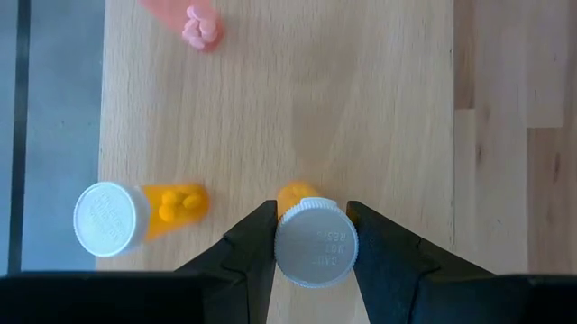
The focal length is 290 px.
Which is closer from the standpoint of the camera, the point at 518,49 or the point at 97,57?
the point at 518,49

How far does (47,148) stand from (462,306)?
1699mm

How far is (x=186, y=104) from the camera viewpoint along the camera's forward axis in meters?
0.16

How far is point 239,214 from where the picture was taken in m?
0.15

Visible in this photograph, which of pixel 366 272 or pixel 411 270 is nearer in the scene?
pixel 411 270

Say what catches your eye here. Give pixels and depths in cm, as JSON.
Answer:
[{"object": "small light-wood shelf", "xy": [361, 99], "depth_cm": 14.4}, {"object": "orange white-capped medicine bottle", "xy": [314, 241], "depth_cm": 8.8}]

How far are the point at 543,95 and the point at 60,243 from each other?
5.468 ft

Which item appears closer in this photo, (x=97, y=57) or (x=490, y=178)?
(x=490, y=178)

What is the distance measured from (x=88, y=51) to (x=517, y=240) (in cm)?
160.9

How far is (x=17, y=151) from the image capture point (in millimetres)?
1340

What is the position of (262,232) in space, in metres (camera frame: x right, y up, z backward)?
(-0.007, -0.018, -0.077)

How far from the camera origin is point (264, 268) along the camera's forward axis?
75mm

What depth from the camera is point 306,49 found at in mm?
149

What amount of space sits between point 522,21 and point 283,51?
0.850 feet

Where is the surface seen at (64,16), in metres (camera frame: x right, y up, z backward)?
(-1.022, 0.671, -1.308)

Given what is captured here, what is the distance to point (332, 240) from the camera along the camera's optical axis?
8.8cm

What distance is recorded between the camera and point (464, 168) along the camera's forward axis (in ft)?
0.90

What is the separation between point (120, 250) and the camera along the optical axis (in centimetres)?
10.0
